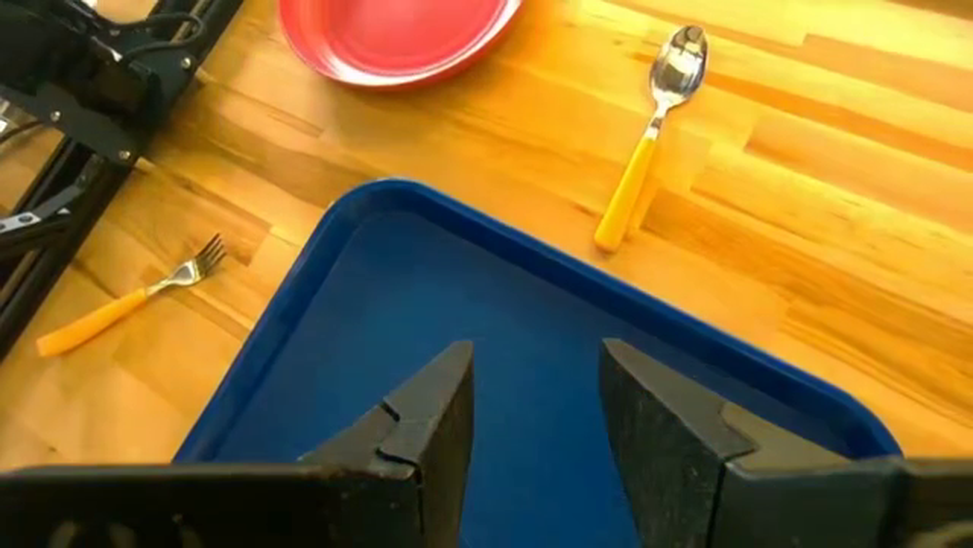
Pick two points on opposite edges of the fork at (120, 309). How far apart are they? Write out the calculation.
True size ≈ 19.3 cm
Opposite edges: (42, 355), (223, 249)
Size in the image = √((223 − 42)² + (355 − 249)²) = 210 px
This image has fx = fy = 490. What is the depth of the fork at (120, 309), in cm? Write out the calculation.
Depth = focal length × true size ÷ size in the image = 490 × 19.3 ÷ 210 = 45.0 cm
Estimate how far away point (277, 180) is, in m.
0.457
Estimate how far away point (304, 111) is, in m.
0.469
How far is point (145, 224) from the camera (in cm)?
47.5
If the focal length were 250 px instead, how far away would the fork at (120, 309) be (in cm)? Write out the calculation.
Depth = focal length × true size ÷ size in the image = 250 × 19.3 ÷ 210 = 23.0 cm
